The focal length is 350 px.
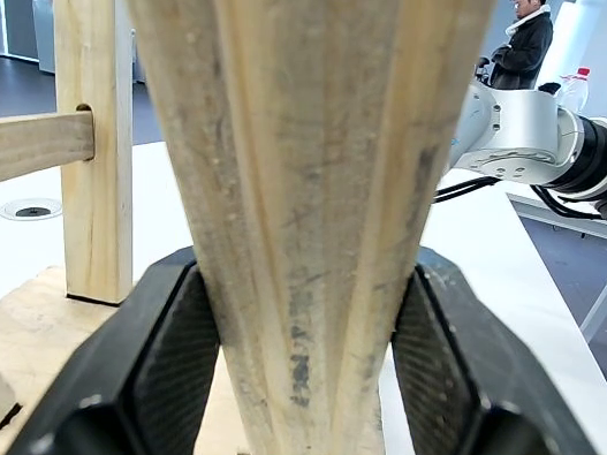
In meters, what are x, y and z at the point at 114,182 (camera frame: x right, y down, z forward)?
(-0.112, -0.027, 0.211)

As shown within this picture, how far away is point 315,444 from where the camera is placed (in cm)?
10.1

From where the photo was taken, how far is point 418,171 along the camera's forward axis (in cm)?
5.7

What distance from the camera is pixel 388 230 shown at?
6.2cm

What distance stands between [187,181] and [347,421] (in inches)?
3.09

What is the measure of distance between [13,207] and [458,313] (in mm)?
459

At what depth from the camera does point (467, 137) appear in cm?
24.4

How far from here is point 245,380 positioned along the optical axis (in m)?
0.09

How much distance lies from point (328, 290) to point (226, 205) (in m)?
0.03

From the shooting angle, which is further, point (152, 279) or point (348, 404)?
point (348, 404)

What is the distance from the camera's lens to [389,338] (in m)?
0.08

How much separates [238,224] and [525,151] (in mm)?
255

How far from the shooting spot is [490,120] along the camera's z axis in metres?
0.25

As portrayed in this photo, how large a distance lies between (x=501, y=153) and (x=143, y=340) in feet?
0.88

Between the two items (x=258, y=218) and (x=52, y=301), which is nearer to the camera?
(x=258, y=218)

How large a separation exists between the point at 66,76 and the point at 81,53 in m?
0.02

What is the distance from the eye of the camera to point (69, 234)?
0.22 m

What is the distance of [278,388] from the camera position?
87mm

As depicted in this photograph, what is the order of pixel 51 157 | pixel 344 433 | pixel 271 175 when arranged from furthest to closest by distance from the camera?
pixel 51 157
pixel 344 433
pixel 271 175

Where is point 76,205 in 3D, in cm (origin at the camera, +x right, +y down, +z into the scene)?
(-13.6, -1.3, 21.3)

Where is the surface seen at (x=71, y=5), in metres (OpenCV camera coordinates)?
(-0.120, -0.115, 0.184)

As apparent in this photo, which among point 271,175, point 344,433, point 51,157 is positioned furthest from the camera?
point 51,157

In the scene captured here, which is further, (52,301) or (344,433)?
(52,301)
